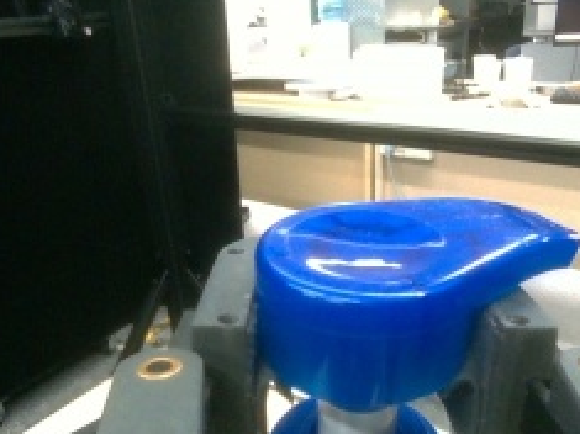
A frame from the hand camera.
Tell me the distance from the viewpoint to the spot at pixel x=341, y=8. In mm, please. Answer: 4496mm.
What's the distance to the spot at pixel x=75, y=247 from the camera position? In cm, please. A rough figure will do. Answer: 142cm.
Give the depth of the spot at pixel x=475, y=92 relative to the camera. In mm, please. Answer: 1602mm.
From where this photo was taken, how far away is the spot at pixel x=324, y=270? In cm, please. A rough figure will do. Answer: 8cm.
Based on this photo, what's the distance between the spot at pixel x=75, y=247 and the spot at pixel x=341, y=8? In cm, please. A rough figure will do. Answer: 370cm.
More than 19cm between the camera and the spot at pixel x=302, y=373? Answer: No.
